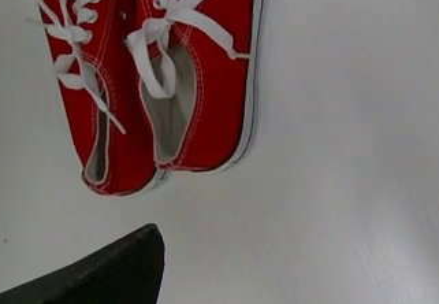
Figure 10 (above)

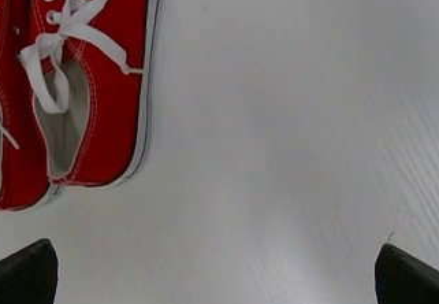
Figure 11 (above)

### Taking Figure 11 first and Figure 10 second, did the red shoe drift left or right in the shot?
right

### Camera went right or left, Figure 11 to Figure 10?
left

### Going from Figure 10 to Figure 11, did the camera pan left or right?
right

